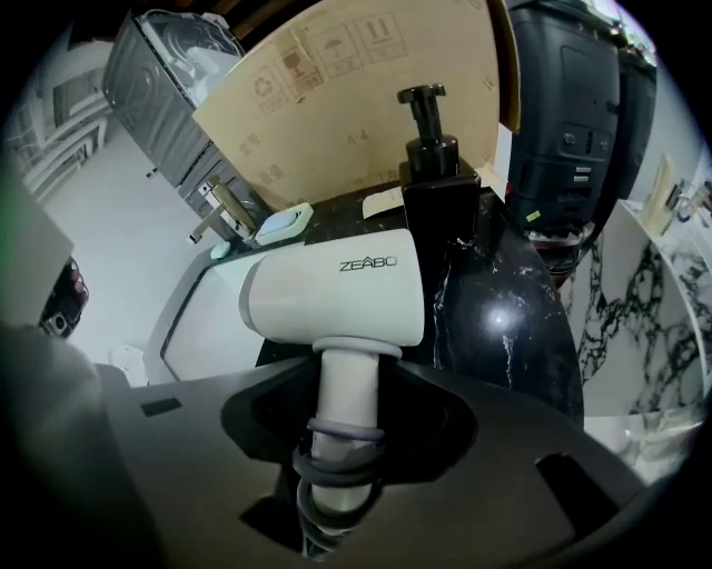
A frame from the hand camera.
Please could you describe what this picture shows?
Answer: A wide-angle gripper view shows a pale hair dryer with its cord wrapped around the handle, in front of a dark marbled counter with a sink, a pump bottle and a large cardboard sheet or box behind.
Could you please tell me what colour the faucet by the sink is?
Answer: Gold or brass-coloured.
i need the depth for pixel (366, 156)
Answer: Roughly 26 cm.
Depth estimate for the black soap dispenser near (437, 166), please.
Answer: Maybe 11 cm.
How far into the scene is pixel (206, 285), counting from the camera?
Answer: I'd say 43 cm.
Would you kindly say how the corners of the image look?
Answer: Dark, with heavy fisheye vignetting.
